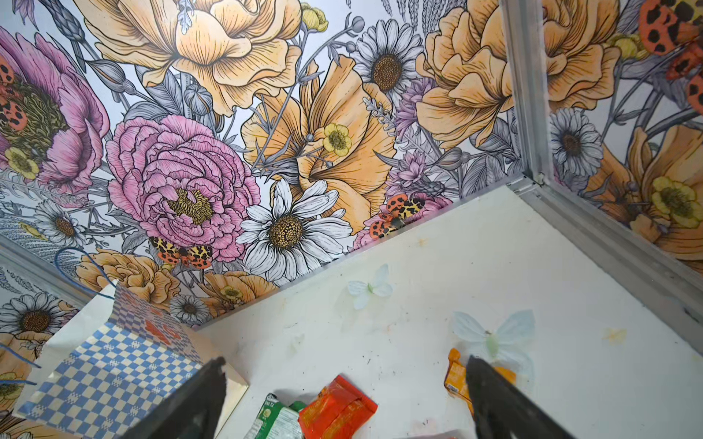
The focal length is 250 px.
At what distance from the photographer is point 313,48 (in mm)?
425

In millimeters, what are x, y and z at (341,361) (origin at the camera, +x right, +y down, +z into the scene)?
(-6, 216, 441)

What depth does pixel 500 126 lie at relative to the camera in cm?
50.1

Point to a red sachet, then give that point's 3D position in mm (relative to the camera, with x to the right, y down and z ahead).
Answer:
(337, 412), at (-10, 234, 343)

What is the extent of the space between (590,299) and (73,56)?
0.875 metres

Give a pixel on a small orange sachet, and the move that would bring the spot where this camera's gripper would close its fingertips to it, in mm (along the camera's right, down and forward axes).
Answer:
[454,374], offset (145, 122, 226)

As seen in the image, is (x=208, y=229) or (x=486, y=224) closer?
(x=486, y=224)

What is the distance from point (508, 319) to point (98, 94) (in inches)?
30.92

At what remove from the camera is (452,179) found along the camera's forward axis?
564mm

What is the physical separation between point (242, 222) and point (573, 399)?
63.9 cm

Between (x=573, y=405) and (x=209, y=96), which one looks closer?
(x=573, y=405)

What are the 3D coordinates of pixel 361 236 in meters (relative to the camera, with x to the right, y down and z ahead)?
(0.045, 0.010, 0.645)

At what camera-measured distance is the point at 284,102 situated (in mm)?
470

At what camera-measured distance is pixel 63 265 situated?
2.240ft

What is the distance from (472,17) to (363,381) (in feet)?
1.912

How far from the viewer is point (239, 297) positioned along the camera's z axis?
76.6 centimetres

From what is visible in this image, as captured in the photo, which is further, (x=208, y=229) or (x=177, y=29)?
(x=208, y=229)

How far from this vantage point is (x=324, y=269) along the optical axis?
0.679 metres

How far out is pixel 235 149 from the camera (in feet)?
1.693
